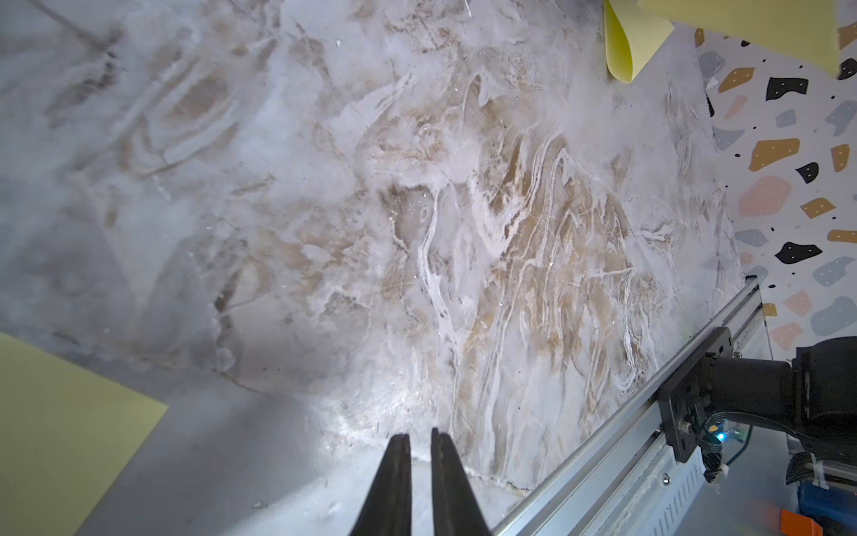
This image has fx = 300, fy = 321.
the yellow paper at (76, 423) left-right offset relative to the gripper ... Left 11.1 centimeters.
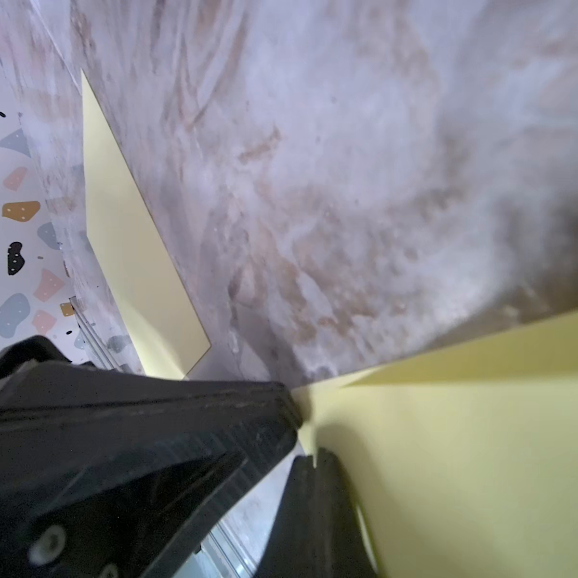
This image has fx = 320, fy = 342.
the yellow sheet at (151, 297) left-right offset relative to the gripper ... Left 9.5 centimeters.
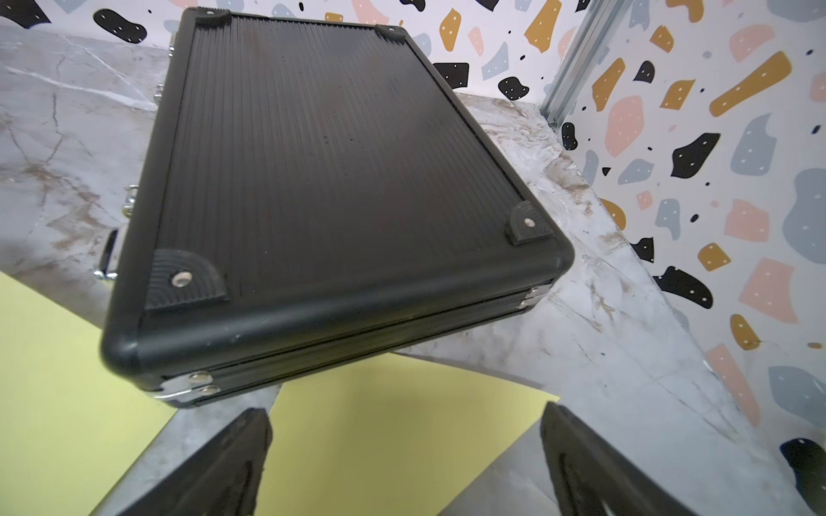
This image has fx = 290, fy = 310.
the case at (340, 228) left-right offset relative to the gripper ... Left 3.2 centimeters.
